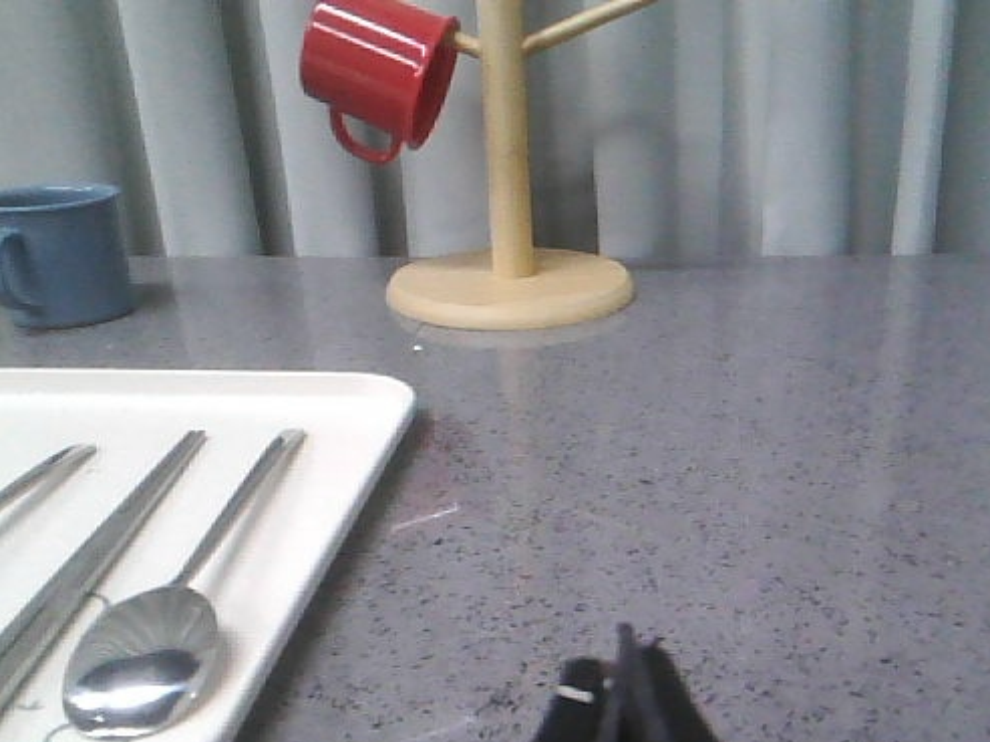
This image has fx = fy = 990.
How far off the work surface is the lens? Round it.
16 centimeters

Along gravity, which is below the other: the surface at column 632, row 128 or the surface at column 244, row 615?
the surface at column 244, row 615

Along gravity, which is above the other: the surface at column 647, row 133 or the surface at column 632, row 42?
the surface at column 632, row 42

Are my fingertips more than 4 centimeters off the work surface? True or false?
true

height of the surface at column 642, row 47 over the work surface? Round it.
13 centimeters

